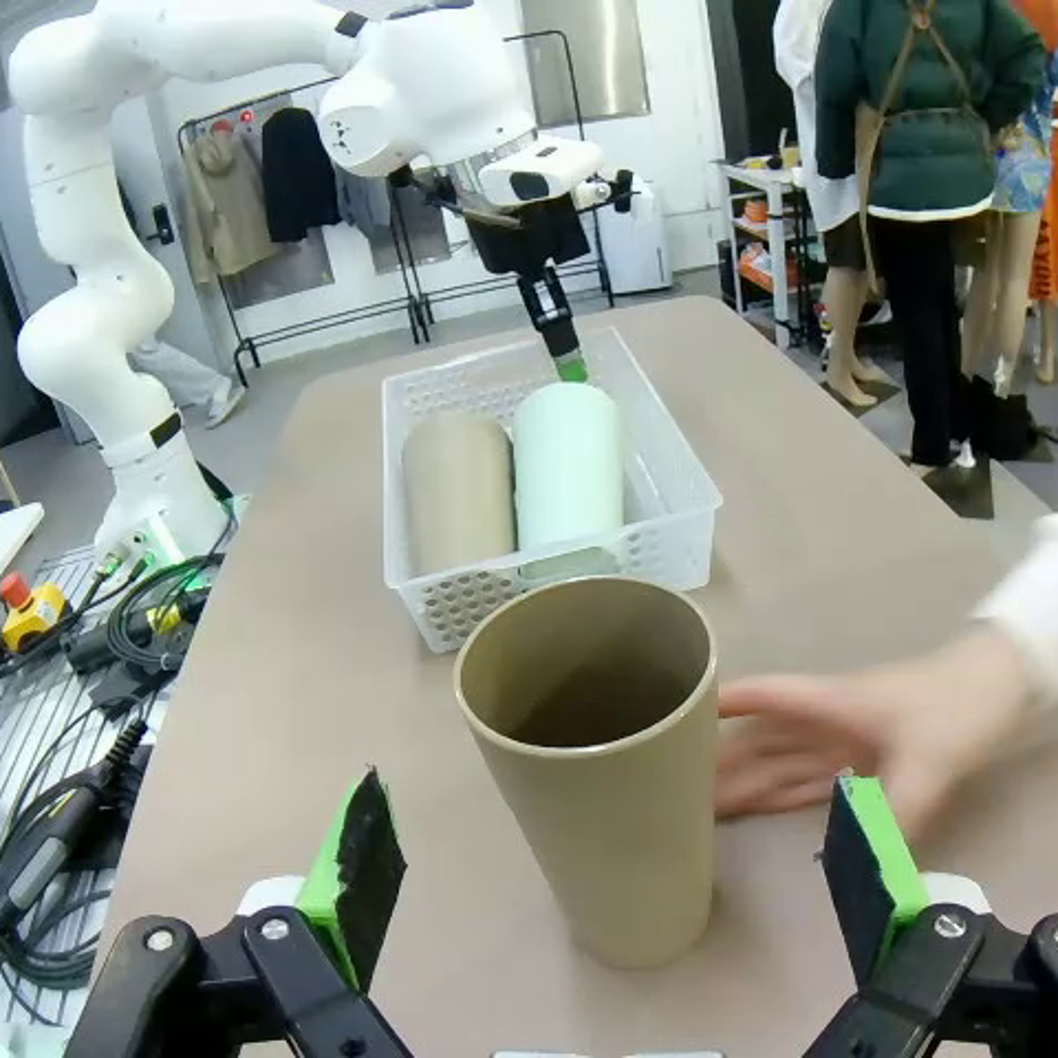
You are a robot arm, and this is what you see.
the upright tan cup seen at (594, 763), width
Round it. Write numbers in words. -> seven centimetres
How far off is the upright tan cup seen at (594, 763) from whoever took this picture? Round it. Write numbers in words. -> twenty-two centimetres
